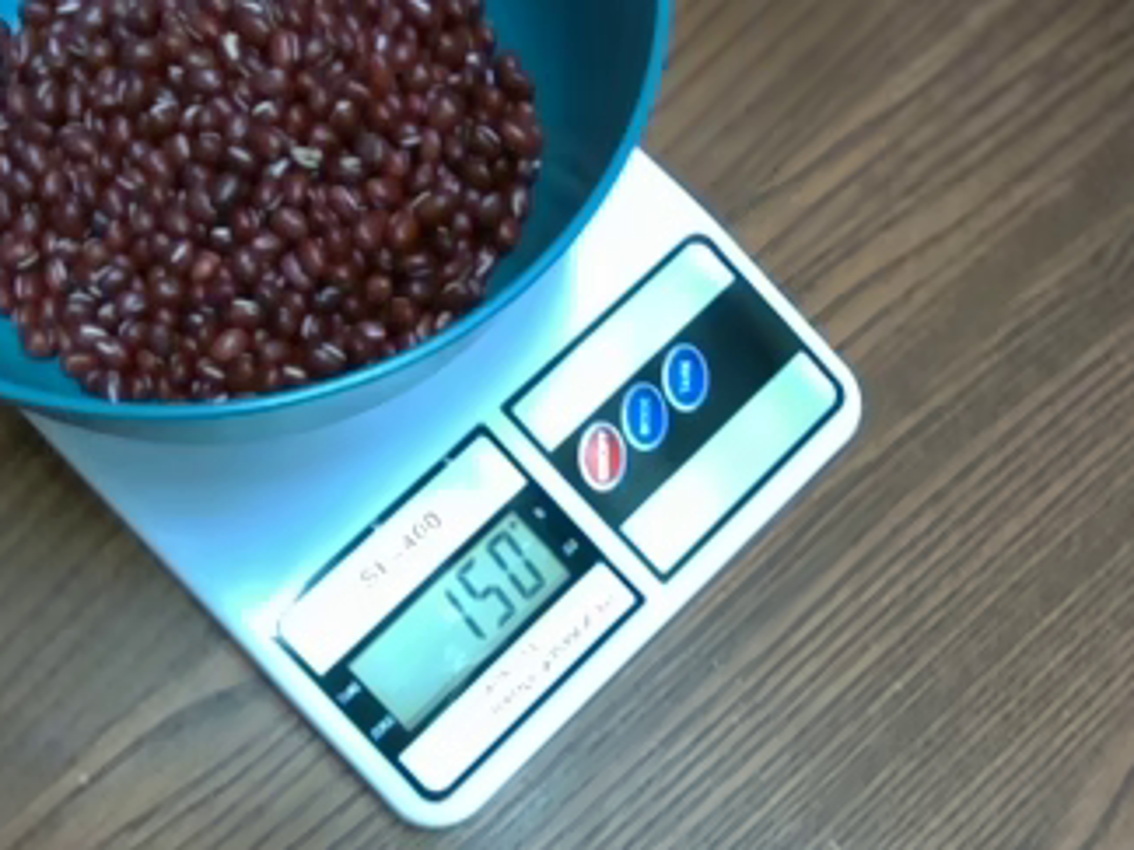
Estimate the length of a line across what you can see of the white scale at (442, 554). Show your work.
Physical size ≈ 15.3 cm
Edges: (235, 635), (699, 205)
Apparent size = √((699 − 235)² + (635 − 205)²) = 633 px
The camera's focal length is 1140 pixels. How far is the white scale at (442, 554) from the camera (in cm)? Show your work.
Depth = focal length × physical size ÷ apparent size = 1140 × 15.3 ÷ 633 = 27.6 cm
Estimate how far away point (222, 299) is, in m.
0.230
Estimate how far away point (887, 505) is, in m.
0.289
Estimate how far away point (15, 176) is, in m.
0.240
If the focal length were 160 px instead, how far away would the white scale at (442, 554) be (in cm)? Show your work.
Depth = focal length × physical size ÷ apparent size = 160 × 15.3 ÷ 633 = 3.9 cm
